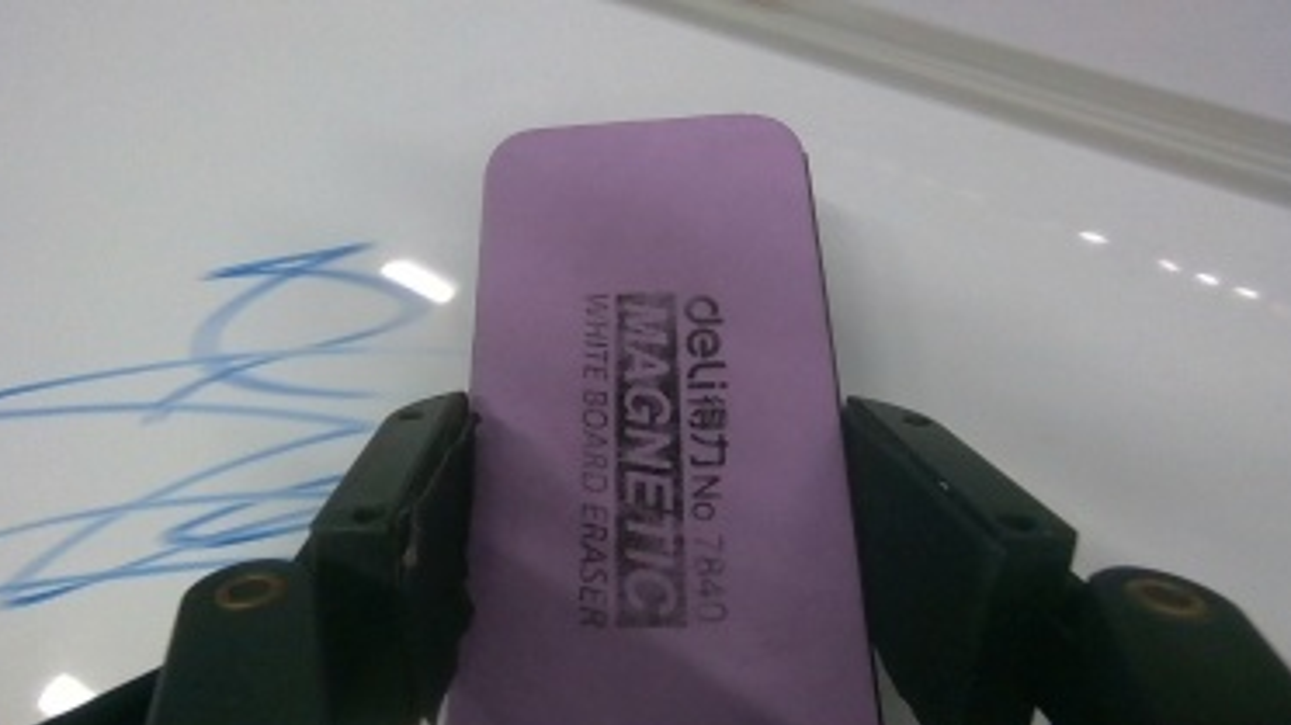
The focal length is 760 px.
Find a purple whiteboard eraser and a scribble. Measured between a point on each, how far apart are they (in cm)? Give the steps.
Purple whiteboard eraser: at (664, 702), depth ≈ 7.9 cm
Scribble: at (209, 518), depth ≈ 13.1 cm
Difference across the image ≈ 7.4 cm
Depth difference = 13.1 - 7.9 = 5.2 cm
Total distance = sqrt(difference across the image^2 + depth difference^2) = sqrt(7.4^2 + 5.2^2) = 9.0 cm
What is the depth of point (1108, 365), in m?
0.126
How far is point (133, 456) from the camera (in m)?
0.137
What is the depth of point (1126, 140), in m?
0.142
